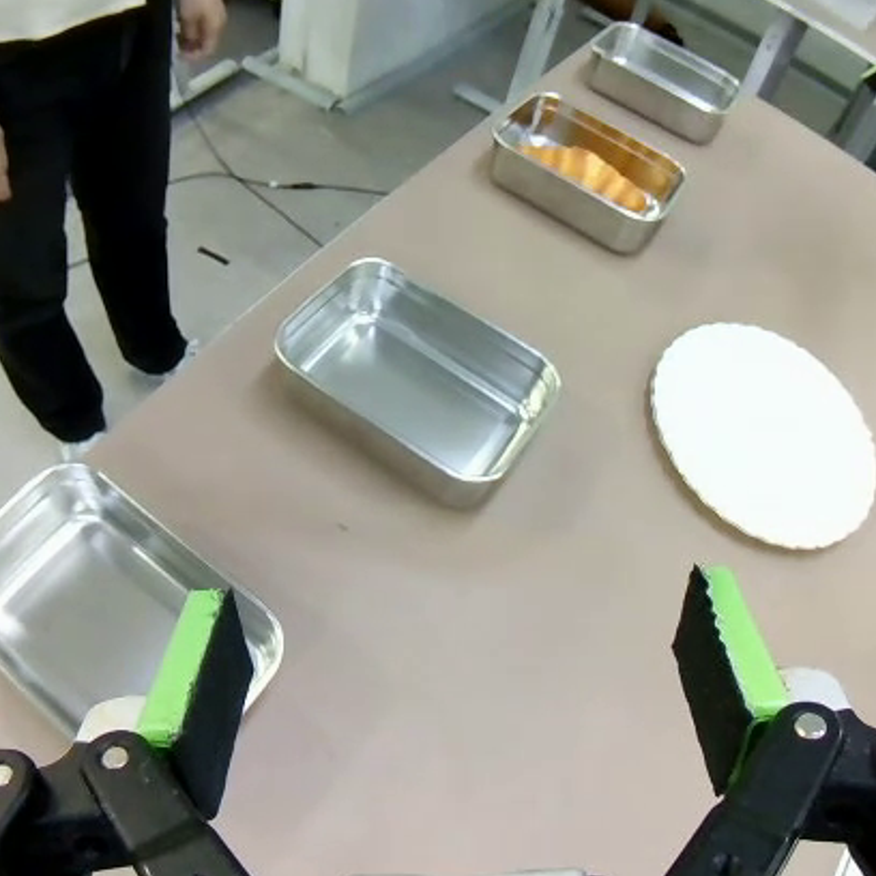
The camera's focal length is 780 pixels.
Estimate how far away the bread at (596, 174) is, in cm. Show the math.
Actual span ≈ 11.6 cm
Edge pixels: (547, 146), (647, 204)
Apparent span = √((647 − 547)² + (204 − 146)²) = 116 px
Depth = focal length × actual span / apparent span = 780 × 11.6 / 116 = 78.0 cm
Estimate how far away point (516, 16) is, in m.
2.805
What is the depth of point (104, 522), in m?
0.473
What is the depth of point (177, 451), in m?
0.522
